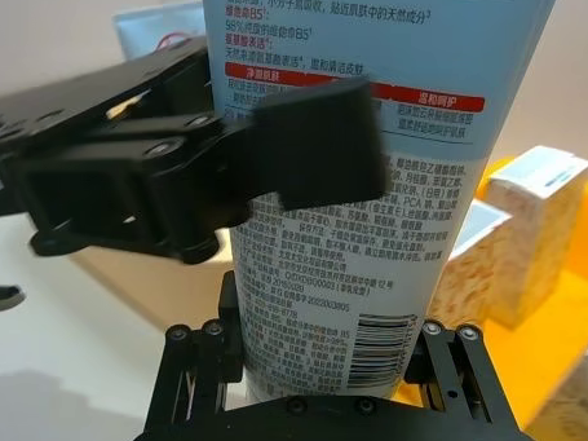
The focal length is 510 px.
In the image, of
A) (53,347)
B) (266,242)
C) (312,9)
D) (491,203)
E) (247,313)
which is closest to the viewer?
(312,9)

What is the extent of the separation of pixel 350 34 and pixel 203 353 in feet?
0.327

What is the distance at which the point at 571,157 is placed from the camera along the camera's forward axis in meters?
0.307

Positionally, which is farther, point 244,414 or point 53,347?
point 53,347

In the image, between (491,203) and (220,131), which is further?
(491,203)

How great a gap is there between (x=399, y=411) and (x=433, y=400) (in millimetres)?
22

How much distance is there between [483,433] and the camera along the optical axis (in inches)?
4.57

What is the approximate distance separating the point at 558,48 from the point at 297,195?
0.401 m

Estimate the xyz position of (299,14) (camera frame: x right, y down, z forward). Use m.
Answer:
(0.001, -0.033, 0.079)

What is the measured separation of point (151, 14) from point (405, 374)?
28.3 centimetres

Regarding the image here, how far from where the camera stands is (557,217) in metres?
0.298

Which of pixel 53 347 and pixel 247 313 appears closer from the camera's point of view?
pixel 247 313

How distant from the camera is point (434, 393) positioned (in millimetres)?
138

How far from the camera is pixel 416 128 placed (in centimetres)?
8.5

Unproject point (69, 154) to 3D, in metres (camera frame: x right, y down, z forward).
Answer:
(-0.040, -0.012, 0.089)

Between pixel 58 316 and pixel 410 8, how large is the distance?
1.096 feet

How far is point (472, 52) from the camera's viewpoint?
0.075 m

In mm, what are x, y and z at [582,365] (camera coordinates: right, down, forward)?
(105, 53, 188)

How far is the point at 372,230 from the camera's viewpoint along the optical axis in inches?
4.00

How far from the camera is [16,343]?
323 mm

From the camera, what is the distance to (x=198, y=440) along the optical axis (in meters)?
0.116

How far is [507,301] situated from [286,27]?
288 mm

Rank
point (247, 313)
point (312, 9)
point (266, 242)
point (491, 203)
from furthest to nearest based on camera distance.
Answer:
point (491, 203) > point (247, 313) > point (266, 242) > point (312, 9)
